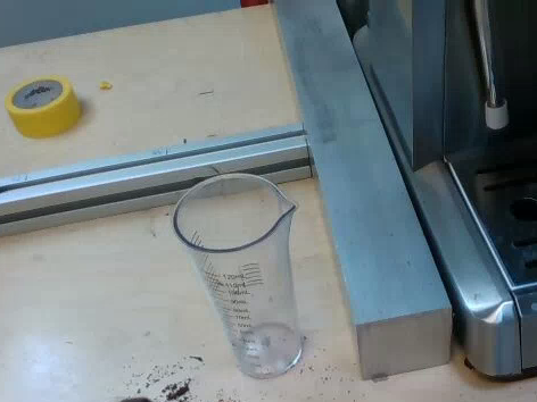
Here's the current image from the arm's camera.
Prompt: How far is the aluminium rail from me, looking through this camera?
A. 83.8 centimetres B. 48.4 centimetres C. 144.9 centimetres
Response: B

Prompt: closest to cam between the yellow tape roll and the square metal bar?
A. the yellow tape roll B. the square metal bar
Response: B

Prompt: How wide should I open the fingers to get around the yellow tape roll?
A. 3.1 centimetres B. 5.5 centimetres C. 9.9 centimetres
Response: B

